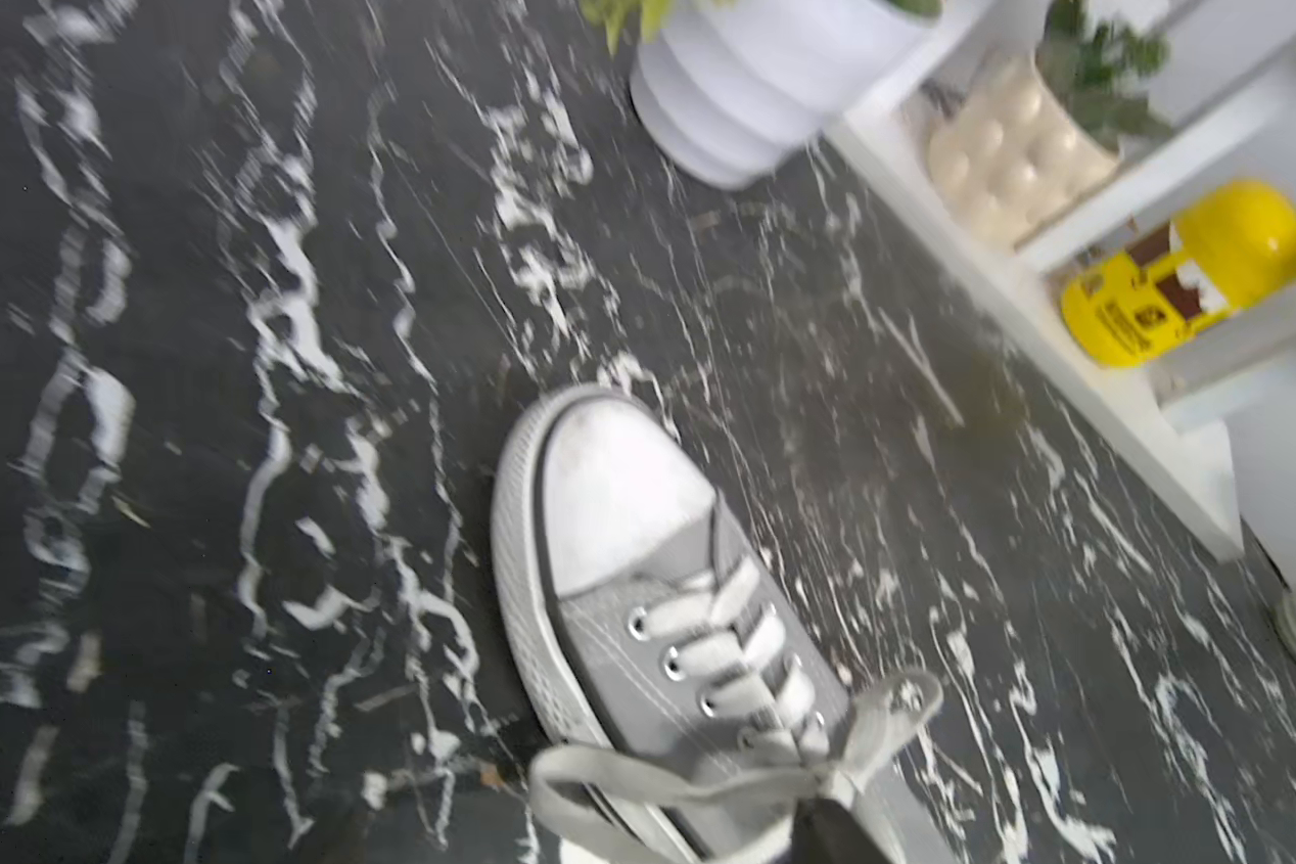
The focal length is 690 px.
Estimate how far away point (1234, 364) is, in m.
0.485
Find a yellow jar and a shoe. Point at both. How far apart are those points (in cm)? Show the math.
Yellow jar: at (1235, 246), depth: about 41.1 cm
Shoe: at (703, 720), depth: about 19.6 cm
Offset across the image: about 40.0 cm
Depth offset = 41.1 - 19.6 = 21.5 cm
Total distance = sqrt(offset across the image^2 + depth offset^2) = sqrt(40.0^2 + 21.5^2) = 45.4 cm
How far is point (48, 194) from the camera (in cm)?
20.2
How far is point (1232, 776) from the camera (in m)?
0.381
